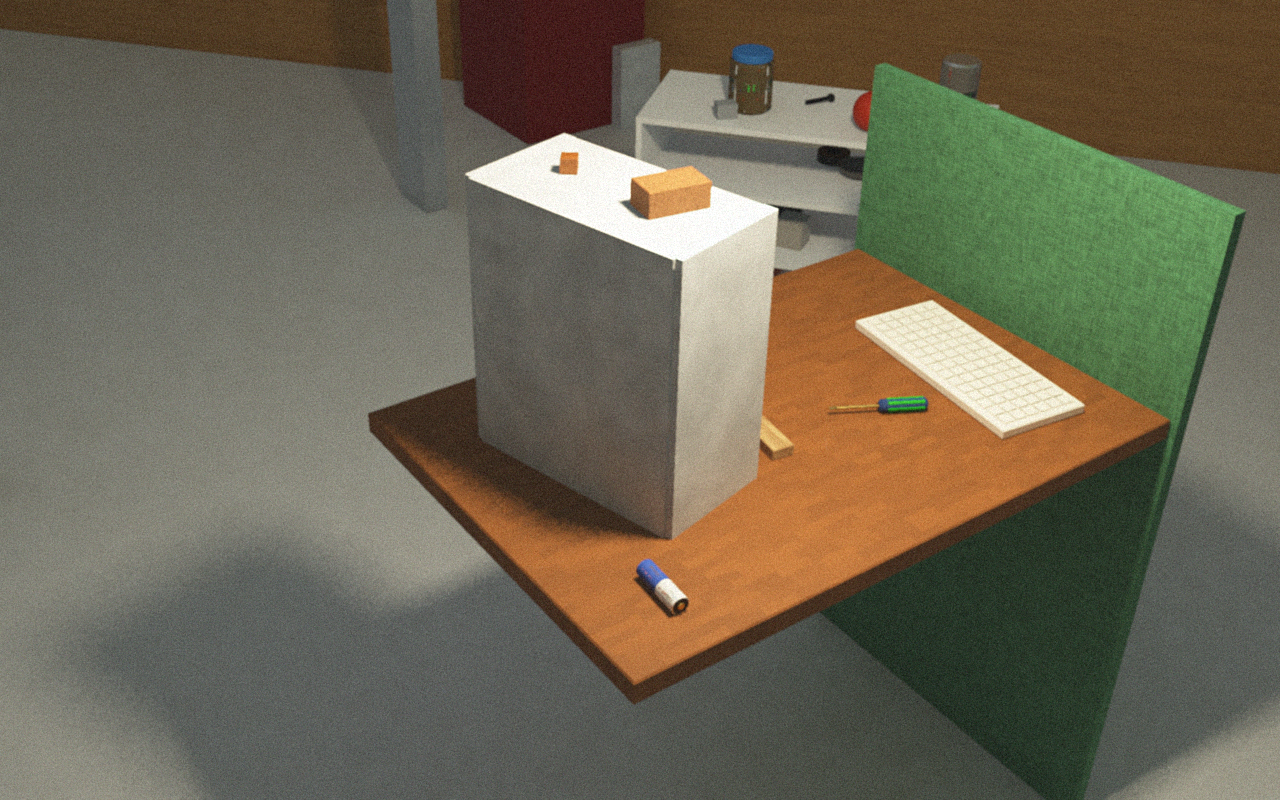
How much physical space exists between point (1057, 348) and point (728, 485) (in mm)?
561

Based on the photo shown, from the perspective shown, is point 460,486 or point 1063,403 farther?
point 1063,403

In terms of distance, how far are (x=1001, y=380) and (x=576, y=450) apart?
1.892 ft

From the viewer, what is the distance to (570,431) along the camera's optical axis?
60.96 inches

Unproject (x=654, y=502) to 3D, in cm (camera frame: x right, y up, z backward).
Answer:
(1.6, -11.0, -150.3)

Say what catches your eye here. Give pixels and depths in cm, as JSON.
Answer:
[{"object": "screwdriver", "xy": [893, 405], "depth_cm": 172.5}, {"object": "cube", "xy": [569, 163], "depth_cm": 148.9}]

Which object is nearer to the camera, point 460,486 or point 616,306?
point 616,306

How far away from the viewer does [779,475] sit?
1620mm

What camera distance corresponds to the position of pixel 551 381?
5.034ft

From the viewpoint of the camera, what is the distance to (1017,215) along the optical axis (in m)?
1.842

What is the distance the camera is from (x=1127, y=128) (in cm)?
425.2

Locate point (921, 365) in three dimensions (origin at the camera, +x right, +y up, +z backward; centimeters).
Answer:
(36.3, 4.4, -180.5)

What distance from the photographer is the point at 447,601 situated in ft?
8.249

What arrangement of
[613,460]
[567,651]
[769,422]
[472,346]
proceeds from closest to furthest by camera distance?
1. [613,460]
2. [769,422]
3. [567,651]
4. [472,346]

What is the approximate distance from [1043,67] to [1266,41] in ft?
2.023

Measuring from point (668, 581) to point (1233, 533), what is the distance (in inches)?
67.72

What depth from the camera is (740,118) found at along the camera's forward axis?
267.2 centimetres

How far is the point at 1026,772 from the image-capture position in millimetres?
2172
